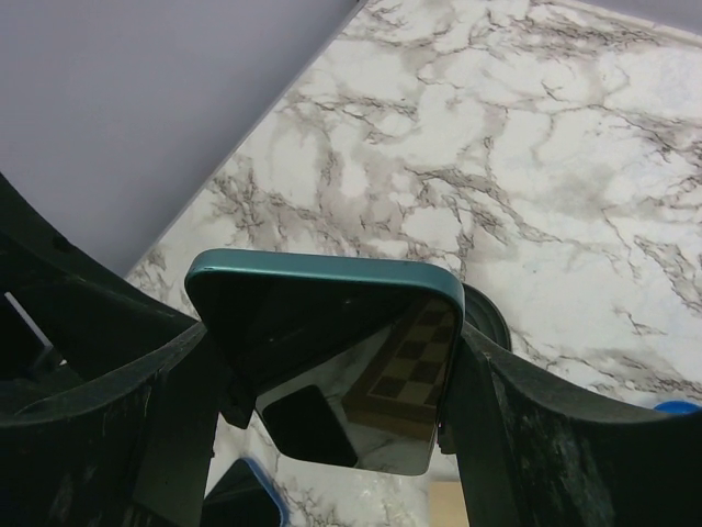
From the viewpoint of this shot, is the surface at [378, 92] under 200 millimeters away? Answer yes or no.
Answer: No.
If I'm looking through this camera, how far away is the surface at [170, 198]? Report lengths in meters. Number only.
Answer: 0.545
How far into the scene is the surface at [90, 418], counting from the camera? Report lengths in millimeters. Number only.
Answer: 71
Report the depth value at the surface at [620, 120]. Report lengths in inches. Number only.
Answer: 14.0
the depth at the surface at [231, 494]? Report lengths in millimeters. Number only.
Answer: 373
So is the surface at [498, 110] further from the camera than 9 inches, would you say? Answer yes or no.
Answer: Yes.
